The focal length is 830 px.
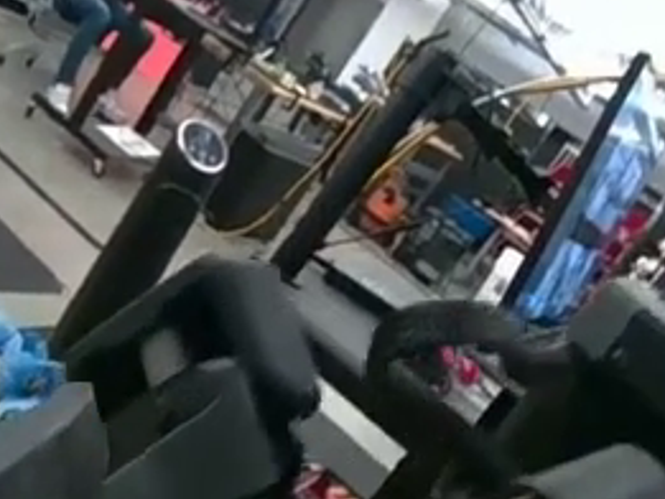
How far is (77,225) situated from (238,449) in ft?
11.666

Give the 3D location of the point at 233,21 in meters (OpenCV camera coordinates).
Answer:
(-0.490, -1.127, 4.140)

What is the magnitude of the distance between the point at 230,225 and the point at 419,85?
346.3 cm

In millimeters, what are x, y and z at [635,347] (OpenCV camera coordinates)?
(77, 25, 207)

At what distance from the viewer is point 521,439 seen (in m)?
0.225

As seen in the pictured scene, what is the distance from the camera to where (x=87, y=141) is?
14.388 feet

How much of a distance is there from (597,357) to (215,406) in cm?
10.5

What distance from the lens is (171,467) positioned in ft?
0.507

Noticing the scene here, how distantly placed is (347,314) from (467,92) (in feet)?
1.189

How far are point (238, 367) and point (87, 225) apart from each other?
359.6 cm

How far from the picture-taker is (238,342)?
17.5cm

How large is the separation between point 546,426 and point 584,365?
20mm

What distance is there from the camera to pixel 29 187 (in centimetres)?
359.0

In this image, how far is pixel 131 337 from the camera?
18.8 cm

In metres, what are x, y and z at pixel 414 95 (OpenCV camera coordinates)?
(0.113, -0.211, 1.143)

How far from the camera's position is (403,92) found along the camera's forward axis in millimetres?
1147

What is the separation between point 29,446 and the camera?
0.280 feet

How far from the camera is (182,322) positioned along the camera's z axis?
0.607ft
